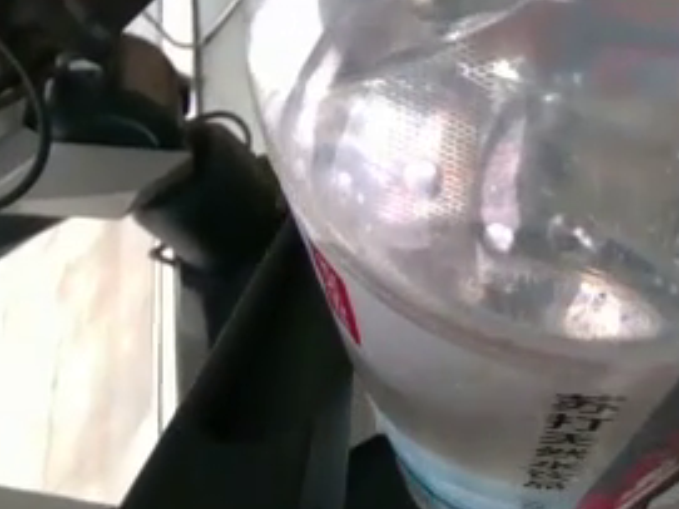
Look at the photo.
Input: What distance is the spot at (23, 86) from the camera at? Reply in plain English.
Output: The camera is 37.2 cm from the spot at (23, 86).
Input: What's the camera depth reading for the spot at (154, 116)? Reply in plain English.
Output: Roughly 40.7 cm from the viewpoint.
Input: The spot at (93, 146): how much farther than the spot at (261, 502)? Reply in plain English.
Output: 31.6 cm behind.
